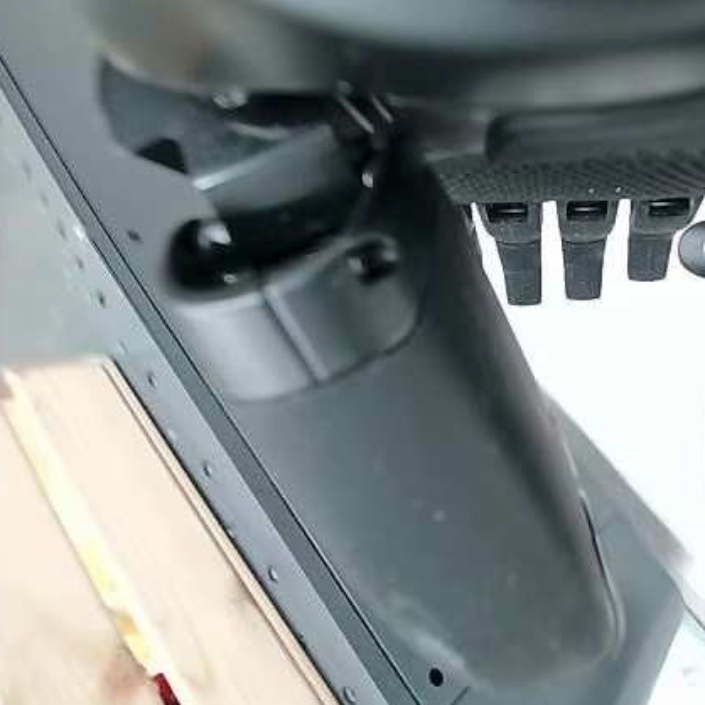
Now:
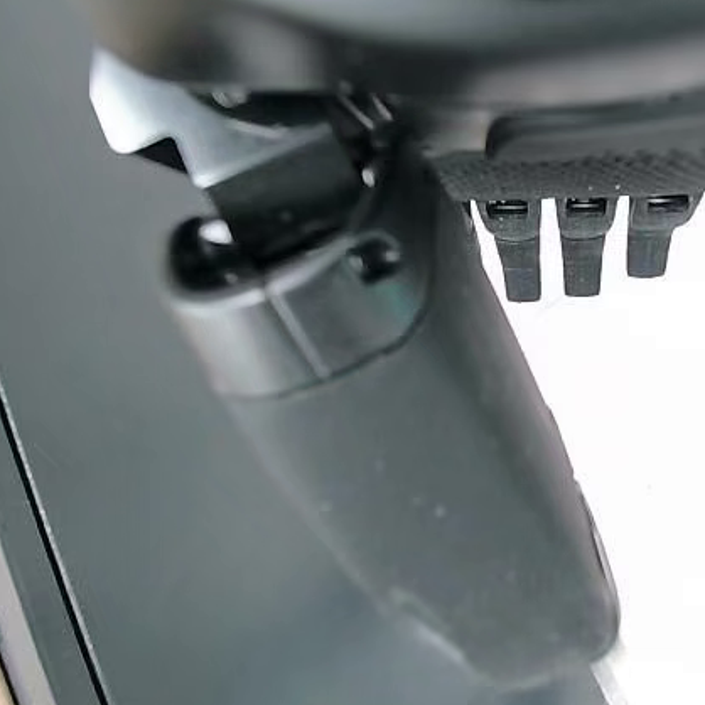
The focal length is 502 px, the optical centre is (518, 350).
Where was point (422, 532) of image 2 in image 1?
on the gripper
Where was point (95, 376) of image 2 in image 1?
hidden
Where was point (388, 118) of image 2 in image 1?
on the gripper
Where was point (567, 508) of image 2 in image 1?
on the gripper
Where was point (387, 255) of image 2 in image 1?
on the gripper
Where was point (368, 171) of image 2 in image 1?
on the gripper
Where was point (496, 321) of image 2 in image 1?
on the gripper
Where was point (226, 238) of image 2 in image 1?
on the gripper
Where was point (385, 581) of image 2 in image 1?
on the gripper
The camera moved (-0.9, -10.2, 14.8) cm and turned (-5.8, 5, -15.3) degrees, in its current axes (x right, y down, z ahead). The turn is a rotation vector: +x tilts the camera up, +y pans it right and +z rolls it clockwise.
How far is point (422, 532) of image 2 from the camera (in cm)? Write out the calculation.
Match in image 1: it moves with the camera, so can't triangulate
Depth by eye ≈ 6.7 cm
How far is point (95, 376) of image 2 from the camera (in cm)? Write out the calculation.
Match in image 1: hidden, so can't triangulate
Depth by eye ≈ 30.8 cm
